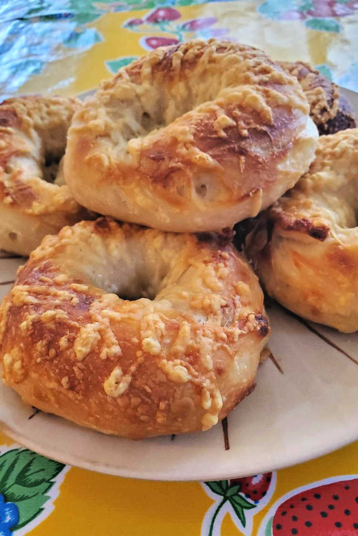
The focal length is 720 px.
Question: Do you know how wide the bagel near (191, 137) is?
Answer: 4.0 inches

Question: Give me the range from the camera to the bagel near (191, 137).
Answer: 11.3 inches

